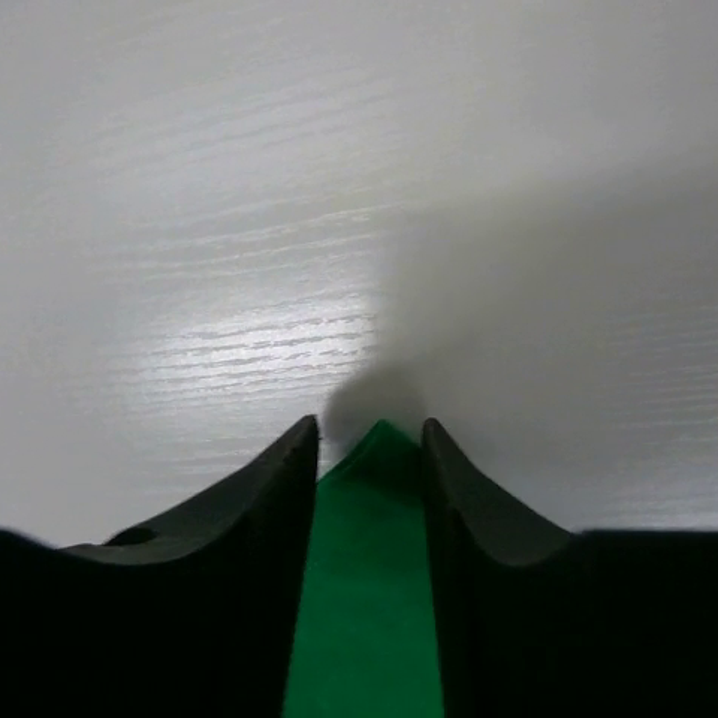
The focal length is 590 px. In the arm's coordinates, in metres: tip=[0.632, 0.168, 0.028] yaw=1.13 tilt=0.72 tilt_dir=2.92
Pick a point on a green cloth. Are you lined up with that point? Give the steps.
Green cloth: pixel (367, 651)
Going straight down, the gripper lands at: (368, 429)
Error right in the image ≈ -0.001 m
Error up in the image ≈ -0.064 m
Image right, in the arm's axes = (cos(yaw), sin(yaw)) = (cos(1.13), sin(1.13)) = (0.427, 0.904)
Image up, in the arm's axes = (-sin(yaw), cos(yaw)) = (-0.904, 0.427)
Move = error right × image right + error up × image up = -0.001 × (0.427, 0.904) + (-0.064) × (-0.904, 0.427) = (0.057, -0.028) m
New position = tip + move = (0.632, 0.168) + (0.057, -0.028) = (0.689, 0.140) m
Distance to move = √(0.057² + (-0.028)²) = 0.064 m
Lined up (within 0.02 m)? 0.064 ≥ 0.02, so no
